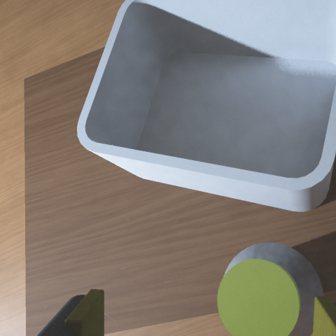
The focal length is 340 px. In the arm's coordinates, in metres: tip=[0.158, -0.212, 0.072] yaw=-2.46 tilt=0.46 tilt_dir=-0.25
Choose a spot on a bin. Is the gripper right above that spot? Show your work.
Bin: at (226, 95)
Where the gripper would land: (218, 312)
Offset right in the picture ≈ -0.033 m (measured parallel to the ground, though from here the point appears right of the landing spot)
Offset up in the picture ≈ 0.163 m
Picture right, in the arm's axes = (cos(yaw), sin(yaw)) = (cos(-2.46), sin(-2.46)) = (-0.777, -0.630)
Picture up, in the arm's axes = (-sin(yaw), cos(yaw)) = (0.630, -0.777)
Move = offset right · picture right + offset up · picture up = -0.033 · (-0.777, -0.630) + 0.163 · (0.630, -0.777) = (0.128, -0.106) m
New position = tip + move = (0.158, -0.212) + (0.128, -0.106) = (0.286, -0.318) m
Length of the move = √(0.128² + (-0.106)²) = 0.166 m
Lined up (within 0.02 m)? 0.166 ≥ 0.02, so no
